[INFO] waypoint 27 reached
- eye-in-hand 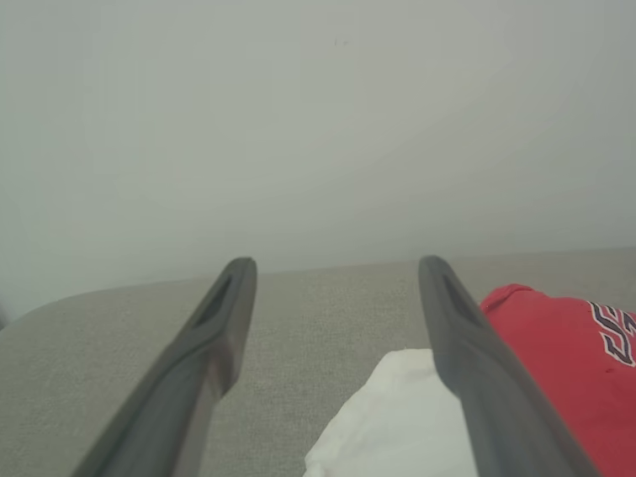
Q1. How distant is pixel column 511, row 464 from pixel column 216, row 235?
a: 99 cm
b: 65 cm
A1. b

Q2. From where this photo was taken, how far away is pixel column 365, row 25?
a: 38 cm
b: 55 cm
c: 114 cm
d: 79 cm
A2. b

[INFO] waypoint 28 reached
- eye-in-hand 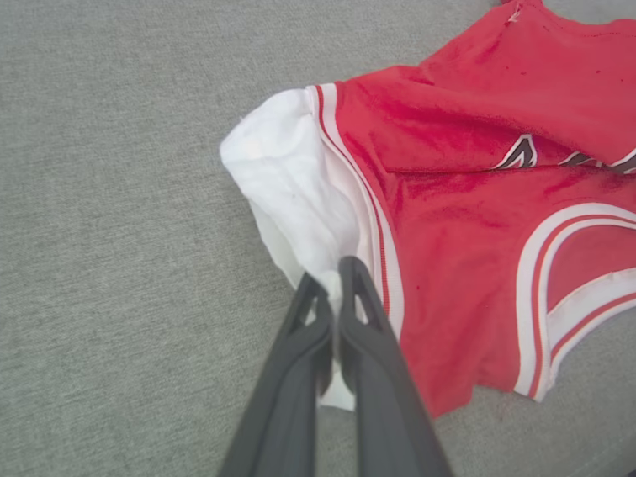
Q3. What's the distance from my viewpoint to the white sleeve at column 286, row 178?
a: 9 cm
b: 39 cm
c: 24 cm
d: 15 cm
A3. d

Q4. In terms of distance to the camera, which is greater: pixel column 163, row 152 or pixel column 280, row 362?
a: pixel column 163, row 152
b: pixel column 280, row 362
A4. a

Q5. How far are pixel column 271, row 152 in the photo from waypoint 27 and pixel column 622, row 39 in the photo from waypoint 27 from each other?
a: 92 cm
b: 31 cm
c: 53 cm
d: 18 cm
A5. c

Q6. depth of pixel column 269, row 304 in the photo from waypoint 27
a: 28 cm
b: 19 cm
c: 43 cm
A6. c

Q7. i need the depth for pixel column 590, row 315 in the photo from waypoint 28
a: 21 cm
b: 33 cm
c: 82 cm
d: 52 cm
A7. a

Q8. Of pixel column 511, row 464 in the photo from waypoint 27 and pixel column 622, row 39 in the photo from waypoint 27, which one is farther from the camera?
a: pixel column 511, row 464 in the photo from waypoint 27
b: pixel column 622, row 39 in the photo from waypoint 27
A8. b

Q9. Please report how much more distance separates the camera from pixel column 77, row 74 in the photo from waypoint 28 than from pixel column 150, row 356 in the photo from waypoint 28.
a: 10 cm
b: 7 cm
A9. b

